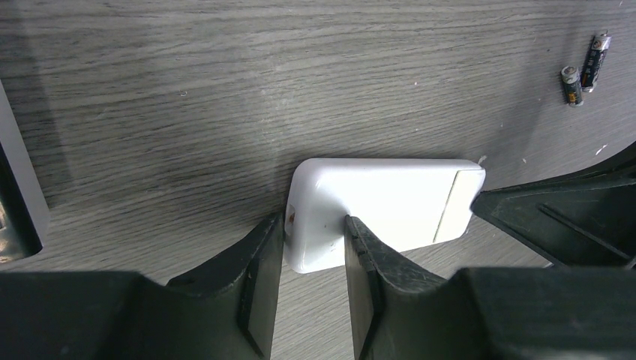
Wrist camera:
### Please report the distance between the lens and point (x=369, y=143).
~0.164 meters

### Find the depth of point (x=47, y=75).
~0.089 meters

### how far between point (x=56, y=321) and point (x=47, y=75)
~0.088 meters

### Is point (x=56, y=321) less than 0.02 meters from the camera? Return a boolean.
false

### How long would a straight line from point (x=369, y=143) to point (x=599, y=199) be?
~0.138 meters

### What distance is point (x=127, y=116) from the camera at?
~0.103 meters

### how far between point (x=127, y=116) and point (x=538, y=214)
~0.219 meters

